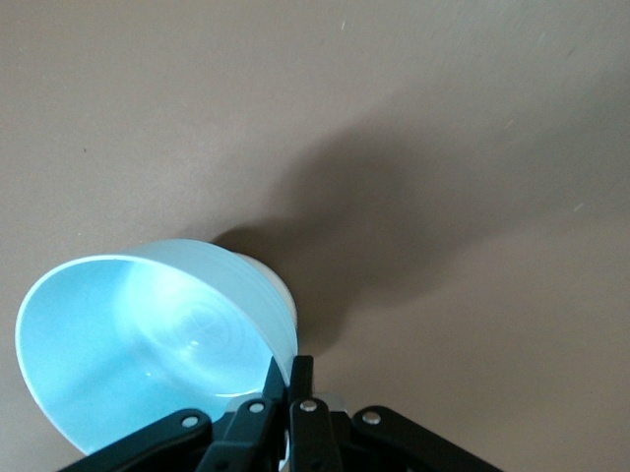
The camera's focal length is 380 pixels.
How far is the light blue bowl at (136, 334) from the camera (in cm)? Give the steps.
Physical size: about 15.3 cm
Edge pixels: (21, 372), (292, 301)
Size in the image = sqrt((292 - 21)^2 + (372 - 301)^2) = 280 px
Distance = focal length * physical size / size in the image = 380 * 15.3 / 280 = 20.8 cm
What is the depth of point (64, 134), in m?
0.26
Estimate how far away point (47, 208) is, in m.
0.29
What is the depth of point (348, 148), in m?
0.23
